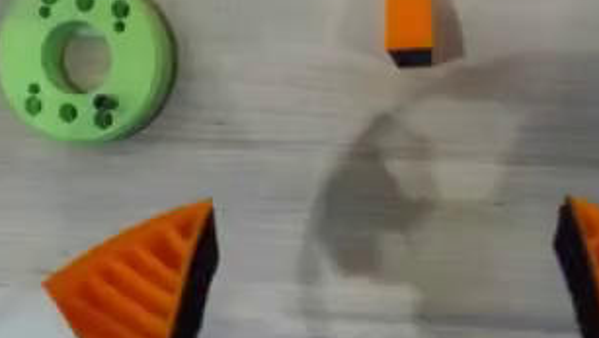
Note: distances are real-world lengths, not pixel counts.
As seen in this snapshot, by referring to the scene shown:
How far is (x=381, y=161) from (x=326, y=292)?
0.078 meters

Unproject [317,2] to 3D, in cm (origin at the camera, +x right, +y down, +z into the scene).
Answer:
(1.0, -8.8, 38.1)

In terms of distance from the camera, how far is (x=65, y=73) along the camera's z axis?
0.405m

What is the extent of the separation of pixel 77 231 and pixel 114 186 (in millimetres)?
34

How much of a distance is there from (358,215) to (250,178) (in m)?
0.062

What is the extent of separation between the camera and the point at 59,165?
0.413 meters

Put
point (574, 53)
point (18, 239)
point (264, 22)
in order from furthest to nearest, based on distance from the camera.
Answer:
point (18, 239) > point (264, 22) > point (574, 53)

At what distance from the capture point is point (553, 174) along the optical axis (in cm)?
36.3

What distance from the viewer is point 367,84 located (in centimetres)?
37.9

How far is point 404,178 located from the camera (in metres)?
0.378

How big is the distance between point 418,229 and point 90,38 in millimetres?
205

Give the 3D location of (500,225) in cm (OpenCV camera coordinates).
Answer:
(10.7, 3.0, 37.0)

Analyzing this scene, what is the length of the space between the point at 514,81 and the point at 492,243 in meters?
0.086

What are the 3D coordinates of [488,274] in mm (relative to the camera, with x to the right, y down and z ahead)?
(101, 56, 372)

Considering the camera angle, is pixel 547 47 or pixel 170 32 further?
pixel 170 32

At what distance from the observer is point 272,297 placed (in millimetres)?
395

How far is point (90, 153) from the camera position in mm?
409

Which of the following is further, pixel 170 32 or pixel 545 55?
pixel 170 32

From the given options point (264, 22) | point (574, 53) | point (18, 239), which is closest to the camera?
point (574, 53)

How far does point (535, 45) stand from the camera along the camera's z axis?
1.186ft

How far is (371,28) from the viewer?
14.83 inches

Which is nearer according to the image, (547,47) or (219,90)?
(547,47)

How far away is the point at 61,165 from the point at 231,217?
0.326 ft
